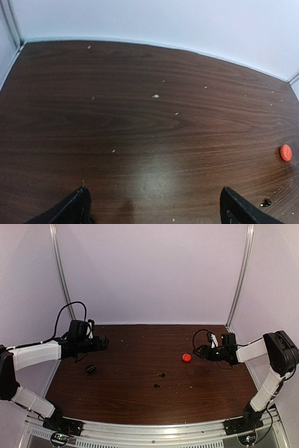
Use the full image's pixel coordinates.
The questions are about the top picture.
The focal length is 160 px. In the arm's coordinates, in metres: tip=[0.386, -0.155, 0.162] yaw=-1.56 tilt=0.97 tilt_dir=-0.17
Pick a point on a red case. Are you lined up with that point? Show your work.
Red case: at (286, 152)
Where the gripper would land if lowered straight down: (130, 198)
Gap right in the image ≈ 0.420 m
Gap up in the image ≈ 0.077 m
Image right, in the arm's axes = (cos(yaw), sin(yaw)) = (cos(-1.56), sin(-1.56)) = (0.011, -1.000)
Image up, in the arm's axes = (-sin(yaw), cos(yaw)) = (1.000, 0.011)
Move = gap right * image right + gap up * image up = 0.420 * (0.011, -1.000) + 0.077 * (1.000, 0.011) = (0.082, -0.419) m
Target = tip + move = (0.386, -0.155) + (0.082, -0.419) = (0.468, -0.574) m
Length of the move = sqrt(0.082^2 + (-0.419)^2) = 0.427 m
Lined up (within 0.02 m)? 0.427 >= 0.02, so no
